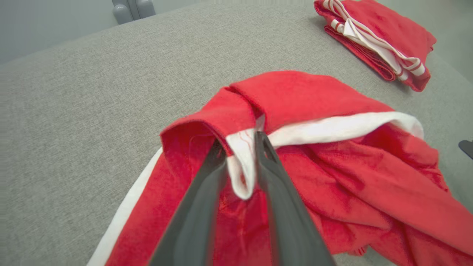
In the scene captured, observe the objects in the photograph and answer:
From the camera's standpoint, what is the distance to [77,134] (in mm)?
144

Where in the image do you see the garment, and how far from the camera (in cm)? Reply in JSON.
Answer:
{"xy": [333, 166], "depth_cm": 11.3}

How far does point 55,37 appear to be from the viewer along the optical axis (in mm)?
393

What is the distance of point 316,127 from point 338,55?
0.193m

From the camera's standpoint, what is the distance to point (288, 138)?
4.07 inches

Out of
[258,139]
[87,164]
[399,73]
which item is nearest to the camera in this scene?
[258,139]

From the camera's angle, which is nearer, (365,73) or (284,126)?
(284,126)

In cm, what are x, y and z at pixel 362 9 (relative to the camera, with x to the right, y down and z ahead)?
(19.4, -18.1, 26.4)

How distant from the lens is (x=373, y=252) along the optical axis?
13.9cm

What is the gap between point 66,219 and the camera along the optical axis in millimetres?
115

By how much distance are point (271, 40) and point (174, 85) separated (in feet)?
0.471

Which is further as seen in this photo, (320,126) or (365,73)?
(365,73)

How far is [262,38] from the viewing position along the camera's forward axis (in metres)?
0.237

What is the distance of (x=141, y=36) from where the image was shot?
218 millimetres

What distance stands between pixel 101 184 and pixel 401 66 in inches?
13.39

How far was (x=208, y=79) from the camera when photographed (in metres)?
0.188

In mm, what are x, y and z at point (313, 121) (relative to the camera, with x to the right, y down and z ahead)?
(46, -4, 105)

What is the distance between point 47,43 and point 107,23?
13.8 centimetres
